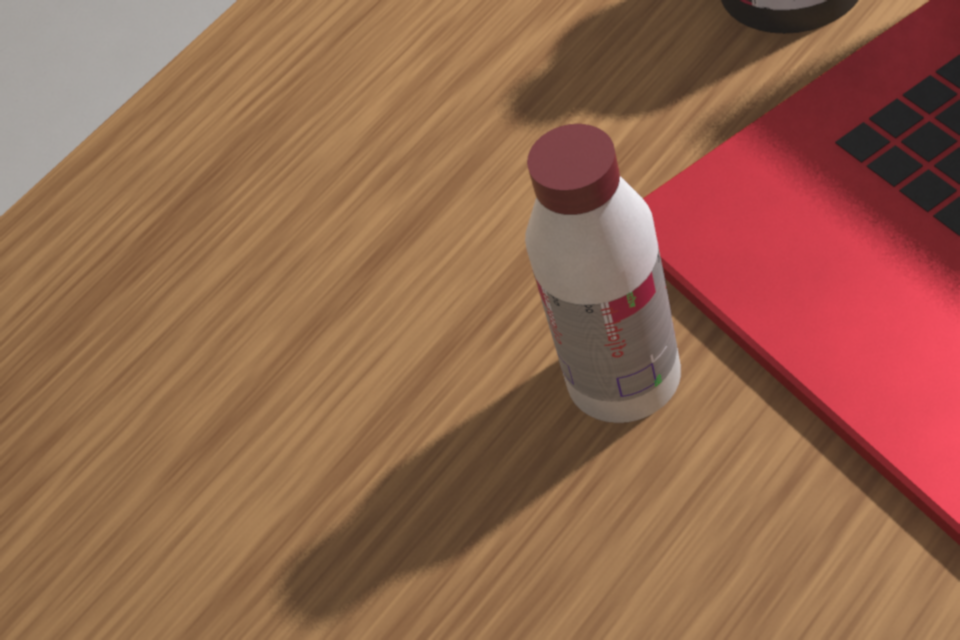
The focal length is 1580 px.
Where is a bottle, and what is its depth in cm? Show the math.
Position in the image: (600, 277)
Opposite edges: (537, 285), (660, 260)
Size in the image = √((660 - 537)² + (285 - 260)²) = 126 px
Physical size ≈ 4.5 cm
Depth = focal length · physical size / size in the image = 1580 · 4.5 / 126 = 56.4 cm
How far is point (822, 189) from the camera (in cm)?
65.2
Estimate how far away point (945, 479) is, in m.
0.562
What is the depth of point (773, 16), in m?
0.721
